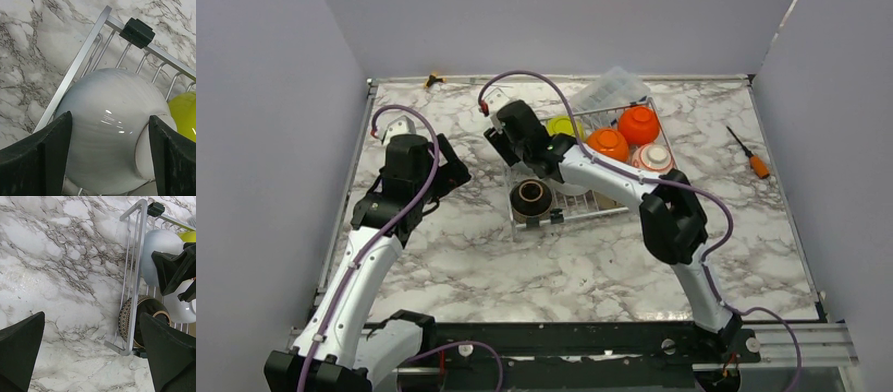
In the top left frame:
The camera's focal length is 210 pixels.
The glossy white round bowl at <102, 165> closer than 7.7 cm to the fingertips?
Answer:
yes
